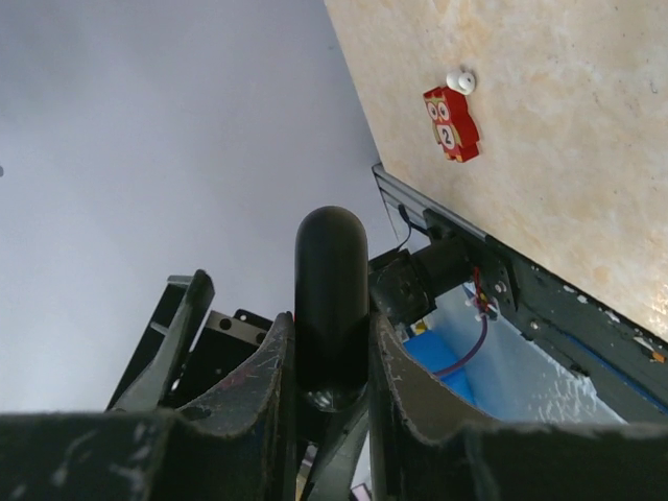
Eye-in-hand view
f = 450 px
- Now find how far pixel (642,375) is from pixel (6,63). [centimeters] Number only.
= 80.3
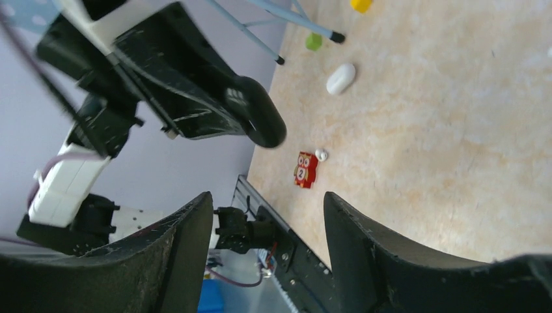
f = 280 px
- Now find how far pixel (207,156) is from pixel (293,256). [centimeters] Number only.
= 43.0
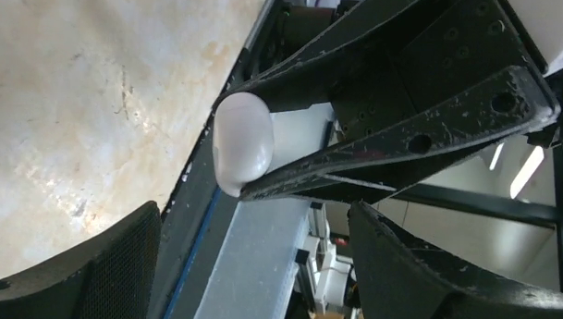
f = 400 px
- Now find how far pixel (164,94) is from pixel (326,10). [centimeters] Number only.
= 24.6
